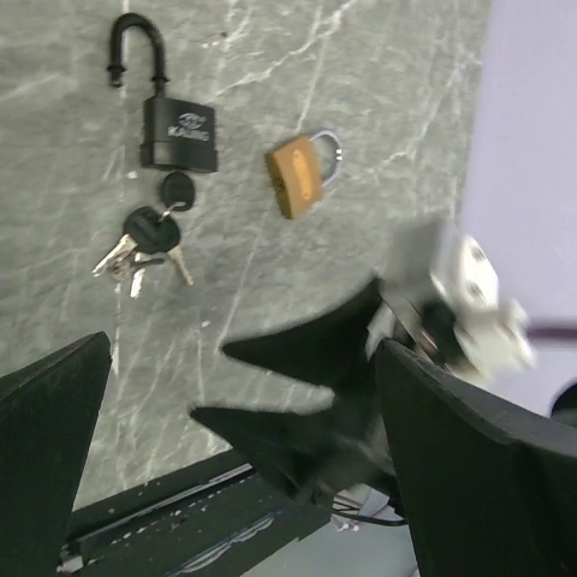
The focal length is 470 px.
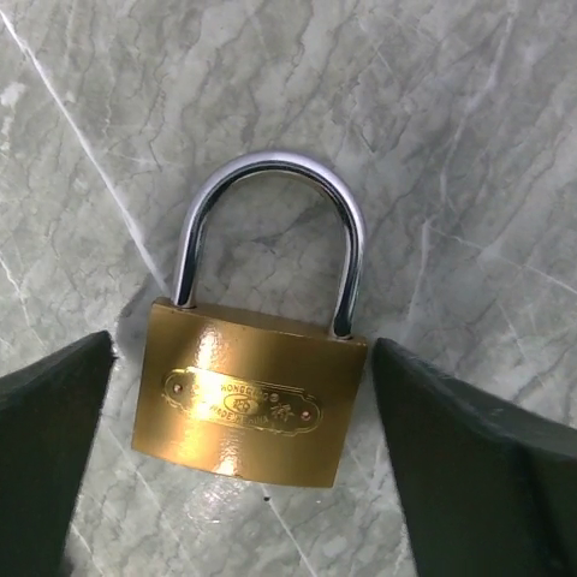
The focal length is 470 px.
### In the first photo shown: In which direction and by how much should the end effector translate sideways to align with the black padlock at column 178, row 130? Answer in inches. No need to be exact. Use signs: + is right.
-2

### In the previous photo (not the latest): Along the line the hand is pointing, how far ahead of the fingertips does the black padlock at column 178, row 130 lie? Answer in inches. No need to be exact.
9

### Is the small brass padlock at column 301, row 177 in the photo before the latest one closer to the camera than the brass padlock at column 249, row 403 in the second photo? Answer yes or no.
No.

